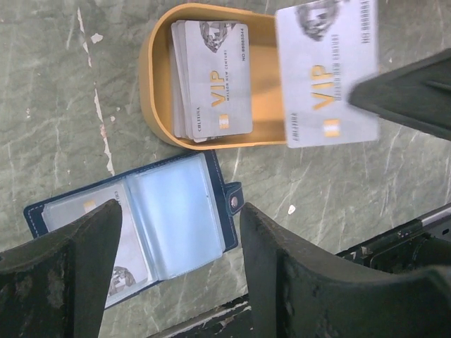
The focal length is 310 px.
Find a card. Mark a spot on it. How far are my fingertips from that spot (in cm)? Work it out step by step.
Where the fingertips would meet: pixel (179, 206), depth ≈ 14.9 cm
Card: pixel (326, 28), depth ≈ 17.7 cm
Forward = object depth − fingertip depth = 17.7 − 14.9 = 2.8 cm
Right of the fingertips ≈ 8.5 cm
Down from the fingertips ≈ -10.1 cm
Distance = √(forward² + right² + down²) = √(2.8² + 8.5² + (-10.1)²) = 13.5 cm
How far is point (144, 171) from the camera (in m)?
0.244
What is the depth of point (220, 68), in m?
0.234
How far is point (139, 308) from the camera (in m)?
0.265
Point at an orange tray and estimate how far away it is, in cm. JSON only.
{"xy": [266, 134], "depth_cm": 29.0}
